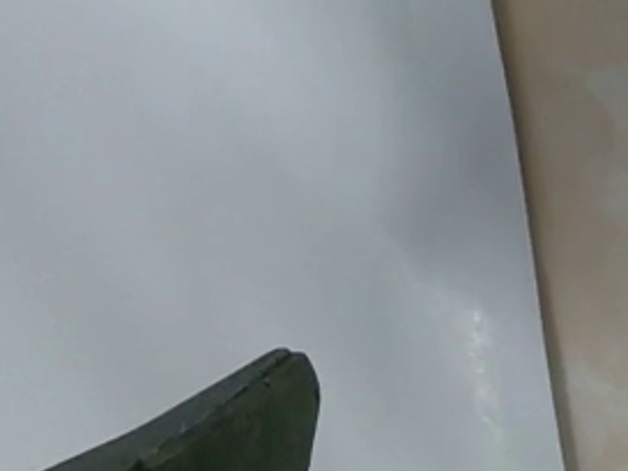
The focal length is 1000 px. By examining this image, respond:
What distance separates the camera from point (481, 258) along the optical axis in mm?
169

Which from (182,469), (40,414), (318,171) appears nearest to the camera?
(182,469)

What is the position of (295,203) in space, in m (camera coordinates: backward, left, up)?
(-0.188, 0.002, 0.006)

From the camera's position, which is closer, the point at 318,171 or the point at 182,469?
the point at 182,469

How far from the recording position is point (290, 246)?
0.631ft

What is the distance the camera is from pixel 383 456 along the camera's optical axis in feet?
0.64

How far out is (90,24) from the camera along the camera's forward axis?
0.669 feet

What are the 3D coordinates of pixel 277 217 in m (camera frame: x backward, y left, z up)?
(-0.192, 0.006, 0.003)

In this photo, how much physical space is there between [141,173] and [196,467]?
0.343 feet

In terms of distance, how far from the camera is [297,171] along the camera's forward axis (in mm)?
186

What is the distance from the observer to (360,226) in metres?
0.18

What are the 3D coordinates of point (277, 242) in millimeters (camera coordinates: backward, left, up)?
(-194, 6, -1)

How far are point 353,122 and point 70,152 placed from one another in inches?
2.71

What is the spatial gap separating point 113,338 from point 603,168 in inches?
4.72

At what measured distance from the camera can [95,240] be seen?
0.22 metres

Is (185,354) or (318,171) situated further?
(185,354)

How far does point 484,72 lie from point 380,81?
0.064 feet

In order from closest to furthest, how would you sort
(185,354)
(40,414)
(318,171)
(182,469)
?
(182,469) → (318,171) → (185,354) → (40,414)

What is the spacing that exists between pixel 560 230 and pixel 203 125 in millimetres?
71

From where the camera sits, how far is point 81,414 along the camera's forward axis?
0.804 feet

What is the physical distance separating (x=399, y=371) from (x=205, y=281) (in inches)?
1.76

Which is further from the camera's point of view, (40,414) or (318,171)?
(40,414)

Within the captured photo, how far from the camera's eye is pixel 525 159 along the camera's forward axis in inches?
6.28
